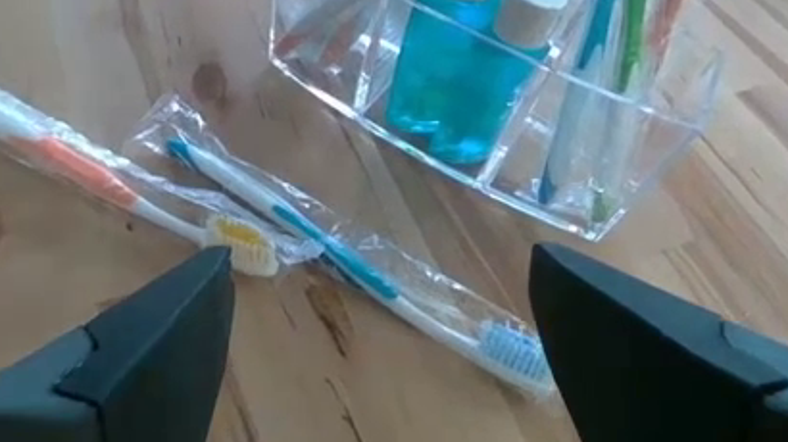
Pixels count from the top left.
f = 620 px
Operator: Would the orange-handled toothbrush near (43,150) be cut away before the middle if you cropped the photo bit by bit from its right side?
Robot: no
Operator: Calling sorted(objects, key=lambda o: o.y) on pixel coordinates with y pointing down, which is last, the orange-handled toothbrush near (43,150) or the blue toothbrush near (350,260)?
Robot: the blue toothbrush
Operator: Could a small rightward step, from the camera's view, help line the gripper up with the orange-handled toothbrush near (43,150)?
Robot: no
